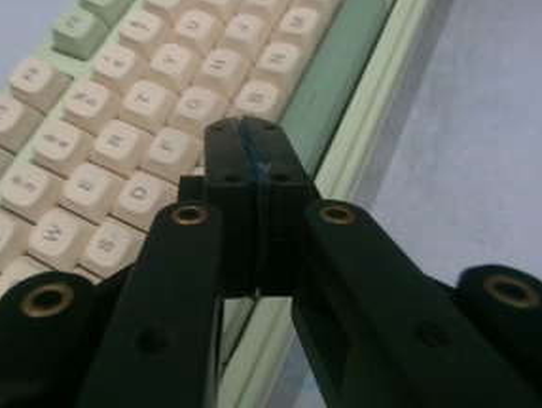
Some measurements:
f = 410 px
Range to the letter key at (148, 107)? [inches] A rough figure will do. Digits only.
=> 6
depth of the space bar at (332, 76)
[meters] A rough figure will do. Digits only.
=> 0.14
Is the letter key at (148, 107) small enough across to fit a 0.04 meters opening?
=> yes
